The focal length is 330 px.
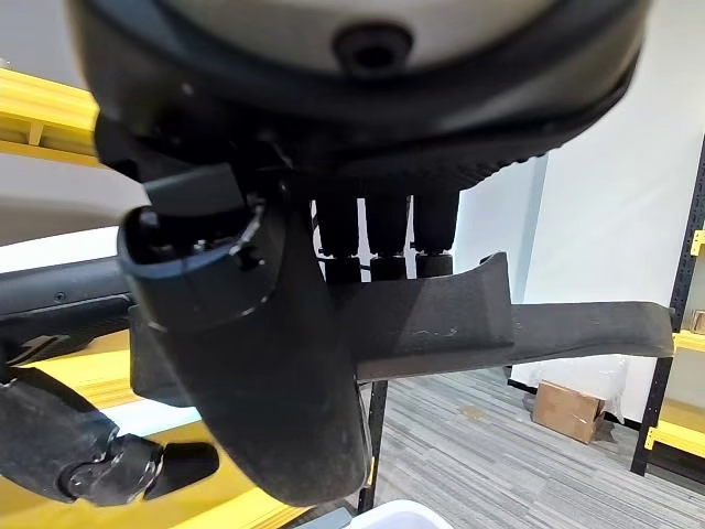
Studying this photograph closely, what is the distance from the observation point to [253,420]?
77 millimetres

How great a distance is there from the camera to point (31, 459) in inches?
5.54

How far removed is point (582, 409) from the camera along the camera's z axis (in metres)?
1.370

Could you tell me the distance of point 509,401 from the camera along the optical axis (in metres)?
1.669

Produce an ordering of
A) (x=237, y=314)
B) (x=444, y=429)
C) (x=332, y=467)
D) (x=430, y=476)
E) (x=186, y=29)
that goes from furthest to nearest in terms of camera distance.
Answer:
(x=444, y=429) → (x=430, y=476) → (x=332, y=467) → (x=237, y=314) → (x=186, y=29)

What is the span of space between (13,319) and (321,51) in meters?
0.174

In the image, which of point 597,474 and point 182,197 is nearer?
point 182,197

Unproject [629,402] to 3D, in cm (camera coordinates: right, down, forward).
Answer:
(123.0, 56.2, 146.8)

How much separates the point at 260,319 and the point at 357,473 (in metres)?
0.060

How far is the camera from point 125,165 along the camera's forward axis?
62 mm

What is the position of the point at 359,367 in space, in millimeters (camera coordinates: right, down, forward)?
(2, 27, 98)

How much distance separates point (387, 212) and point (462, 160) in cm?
5.6

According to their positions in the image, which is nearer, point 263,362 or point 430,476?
point 263,362

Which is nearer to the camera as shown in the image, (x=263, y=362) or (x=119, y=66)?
(x=119, y=66)

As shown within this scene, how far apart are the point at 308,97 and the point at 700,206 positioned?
1678 millimetres

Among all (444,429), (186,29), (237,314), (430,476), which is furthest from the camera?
(444,429)

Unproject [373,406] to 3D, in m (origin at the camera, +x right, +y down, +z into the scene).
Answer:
(0.055, 0.352, 0.897)

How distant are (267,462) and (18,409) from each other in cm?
13.4

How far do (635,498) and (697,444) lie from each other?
11.60 inches

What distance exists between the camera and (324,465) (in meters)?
0.086

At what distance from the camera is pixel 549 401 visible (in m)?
1.462

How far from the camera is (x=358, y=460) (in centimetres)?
9.3

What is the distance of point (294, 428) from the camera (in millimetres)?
79
